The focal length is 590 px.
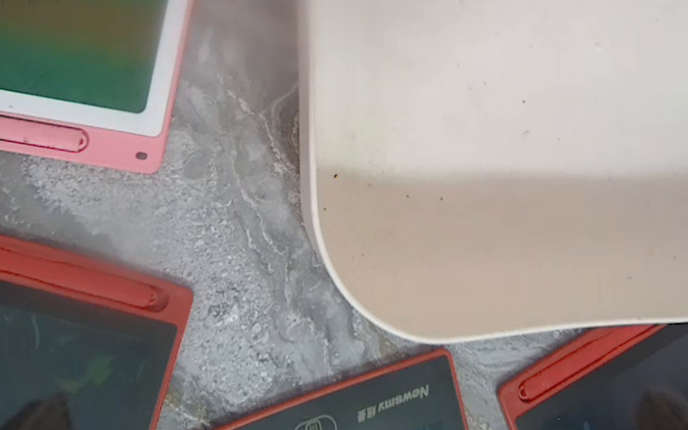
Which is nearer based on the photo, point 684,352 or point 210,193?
point 210,193

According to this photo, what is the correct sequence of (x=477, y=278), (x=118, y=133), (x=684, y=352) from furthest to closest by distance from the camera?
(x=684, y=352) → (x=477, y=278) → (x=118, y=133)

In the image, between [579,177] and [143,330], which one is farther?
[579,177]

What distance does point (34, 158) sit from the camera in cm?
26.6

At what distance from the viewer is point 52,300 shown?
0.266 meters

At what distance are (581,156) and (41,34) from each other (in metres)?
0.276

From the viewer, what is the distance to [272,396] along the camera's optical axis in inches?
11.44

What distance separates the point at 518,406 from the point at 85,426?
0.200 m

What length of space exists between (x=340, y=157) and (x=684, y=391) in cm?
22.1

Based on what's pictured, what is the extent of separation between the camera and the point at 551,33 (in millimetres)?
314

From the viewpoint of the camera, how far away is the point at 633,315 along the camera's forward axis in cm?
24.6

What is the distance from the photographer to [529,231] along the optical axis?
1.019 feet

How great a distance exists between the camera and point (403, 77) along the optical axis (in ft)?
0.971

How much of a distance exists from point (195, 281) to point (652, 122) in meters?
0.258

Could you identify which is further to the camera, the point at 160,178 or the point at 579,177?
the point at 579,177

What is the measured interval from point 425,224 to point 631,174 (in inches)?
4.83

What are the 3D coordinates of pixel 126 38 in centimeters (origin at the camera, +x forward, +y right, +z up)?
(26.7, -10.2, 7.8)

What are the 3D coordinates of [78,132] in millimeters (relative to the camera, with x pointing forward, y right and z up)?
(264, -119, 36)

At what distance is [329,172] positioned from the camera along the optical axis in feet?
0.950

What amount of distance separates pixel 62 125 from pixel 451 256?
19.1cm

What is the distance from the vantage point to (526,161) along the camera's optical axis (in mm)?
311

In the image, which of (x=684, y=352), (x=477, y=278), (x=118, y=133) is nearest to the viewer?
(x=118, y=133)

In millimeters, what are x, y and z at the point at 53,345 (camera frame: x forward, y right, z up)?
(267, -123, -49)
